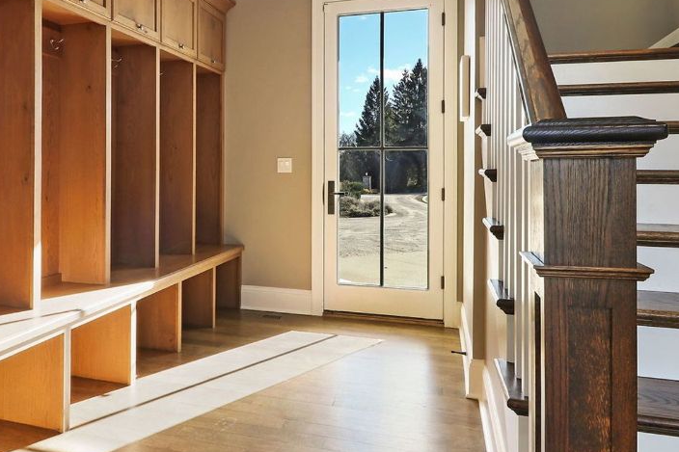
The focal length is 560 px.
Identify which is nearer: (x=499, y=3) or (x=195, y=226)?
(x=499, y=3)

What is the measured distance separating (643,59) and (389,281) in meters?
2.34

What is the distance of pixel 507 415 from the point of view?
1.94 m

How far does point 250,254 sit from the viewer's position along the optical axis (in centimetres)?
451

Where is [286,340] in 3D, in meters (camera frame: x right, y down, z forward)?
(-0.37, 0.75, 3.78)

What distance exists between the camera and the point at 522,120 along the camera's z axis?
4.50ft

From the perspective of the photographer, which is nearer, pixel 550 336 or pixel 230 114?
pixel 550 336

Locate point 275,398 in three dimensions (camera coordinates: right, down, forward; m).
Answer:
(-0.33, 0.84, 2.84)

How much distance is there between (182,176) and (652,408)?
311cm

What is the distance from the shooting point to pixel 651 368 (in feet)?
5.52

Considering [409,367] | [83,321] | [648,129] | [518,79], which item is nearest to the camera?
[648,129]

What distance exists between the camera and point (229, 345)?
11.9ft

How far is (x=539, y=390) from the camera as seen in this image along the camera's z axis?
3.76 ft

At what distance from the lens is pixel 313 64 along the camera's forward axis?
4.23m

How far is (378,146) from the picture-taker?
4.25 meters

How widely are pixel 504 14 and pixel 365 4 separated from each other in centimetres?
272

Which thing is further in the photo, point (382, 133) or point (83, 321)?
point (382, 133)

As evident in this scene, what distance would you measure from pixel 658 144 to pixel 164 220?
2.98 metres

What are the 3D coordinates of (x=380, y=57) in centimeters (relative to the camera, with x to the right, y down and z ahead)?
(29, -127, 418)

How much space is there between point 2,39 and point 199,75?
7.13 ft

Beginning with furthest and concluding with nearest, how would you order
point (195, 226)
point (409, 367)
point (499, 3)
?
1. point (195, 226)
2. point (409, 367)
3. point (499, 3)

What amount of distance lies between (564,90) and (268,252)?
2.72m

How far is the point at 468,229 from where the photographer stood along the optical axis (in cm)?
333
